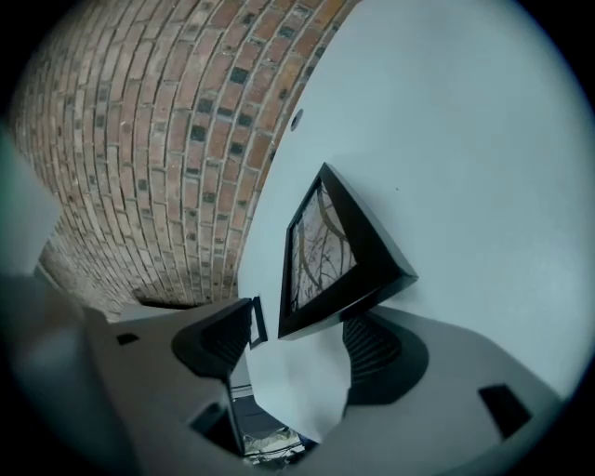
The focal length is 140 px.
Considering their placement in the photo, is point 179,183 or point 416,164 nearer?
point 416,164

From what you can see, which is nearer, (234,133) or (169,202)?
(234,133)

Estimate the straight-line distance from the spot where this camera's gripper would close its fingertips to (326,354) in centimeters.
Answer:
10.1

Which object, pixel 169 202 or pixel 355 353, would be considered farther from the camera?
pixel 169 202

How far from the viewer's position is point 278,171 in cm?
34.4

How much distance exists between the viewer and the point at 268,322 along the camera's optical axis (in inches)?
11.24

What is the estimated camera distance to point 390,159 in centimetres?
10.1

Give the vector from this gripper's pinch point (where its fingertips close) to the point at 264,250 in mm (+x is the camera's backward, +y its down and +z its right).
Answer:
(-252, -13, -76)

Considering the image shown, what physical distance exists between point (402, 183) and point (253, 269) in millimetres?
436

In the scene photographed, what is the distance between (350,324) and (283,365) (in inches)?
9.68

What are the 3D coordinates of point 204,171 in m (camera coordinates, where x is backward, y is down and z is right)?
(-0.367, -0.196, -0.281)

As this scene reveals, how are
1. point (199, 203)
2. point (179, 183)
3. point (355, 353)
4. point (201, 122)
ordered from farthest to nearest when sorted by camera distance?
point (199, 203) → point (179, 183) → point (201, 122) → point (355, 353)

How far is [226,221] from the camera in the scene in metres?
0.51

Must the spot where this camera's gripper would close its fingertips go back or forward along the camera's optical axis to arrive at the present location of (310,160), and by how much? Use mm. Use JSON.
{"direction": "forward", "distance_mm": 111}

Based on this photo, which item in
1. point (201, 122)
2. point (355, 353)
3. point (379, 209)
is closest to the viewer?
point (355, 353)

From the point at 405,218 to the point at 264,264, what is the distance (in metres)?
0.32

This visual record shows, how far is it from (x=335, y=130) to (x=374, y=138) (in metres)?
0.08

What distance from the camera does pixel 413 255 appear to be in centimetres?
8.3

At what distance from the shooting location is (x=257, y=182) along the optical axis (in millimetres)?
449

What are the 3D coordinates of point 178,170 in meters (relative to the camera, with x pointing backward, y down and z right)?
(-0.330, -0.197, -0.360)

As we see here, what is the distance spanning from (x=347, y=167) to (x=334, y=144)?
5.2 centimetres

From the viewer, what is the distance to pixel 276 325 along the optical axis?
0.25m

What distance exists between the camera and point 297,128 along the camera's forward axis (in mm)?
281

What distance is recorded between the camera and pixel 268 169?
16.94 inches

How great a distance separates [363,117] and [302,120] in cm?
19.2

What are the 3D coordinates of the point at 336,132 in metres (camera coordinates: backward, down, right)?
(-0.167, -0.144, 0.055)

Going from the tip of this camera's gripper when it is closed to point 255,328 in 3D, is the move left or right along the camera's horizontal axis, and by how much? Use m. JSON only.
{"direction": "left", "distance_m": 0.105}
